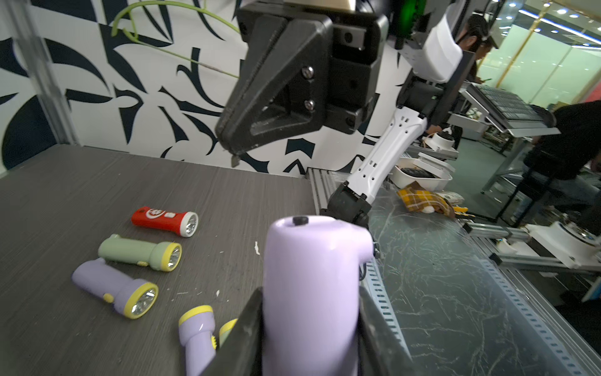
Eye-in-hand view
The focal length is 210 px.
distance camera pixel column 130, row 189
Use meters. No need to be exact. Maybe 0.51 m.
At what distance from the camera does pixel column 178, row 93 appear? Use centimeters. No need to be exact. 60 cm from the camera.
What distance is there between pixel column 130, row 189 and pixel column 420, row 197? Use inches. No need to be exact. Roughly 33 in.
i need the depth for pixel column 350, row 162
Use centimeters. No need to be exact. Around 80 cm.
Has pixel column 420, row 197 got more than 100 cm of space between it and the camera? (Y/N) N
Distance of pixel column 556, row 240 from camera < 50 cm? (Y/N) N
